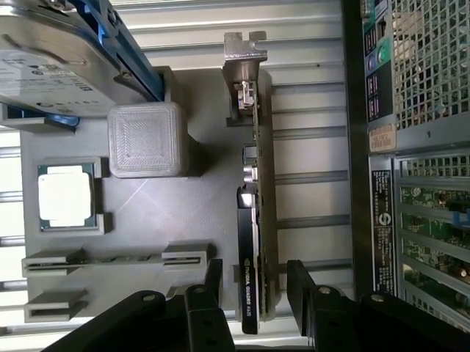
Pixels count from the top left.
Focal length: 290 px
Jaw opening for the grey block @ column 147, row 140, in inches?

1.2 in

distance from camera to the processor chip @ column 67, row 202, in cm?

23.3 cm

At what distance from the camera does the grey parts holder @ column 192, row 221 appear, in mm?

248 mm

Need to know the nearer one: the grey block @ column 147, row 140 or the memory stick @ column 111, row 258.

The grey block

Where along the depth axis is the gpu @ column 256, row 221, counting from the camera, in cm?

17.5 cm

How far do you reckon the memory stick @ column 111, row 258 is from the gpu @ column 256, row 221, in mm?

145 mm

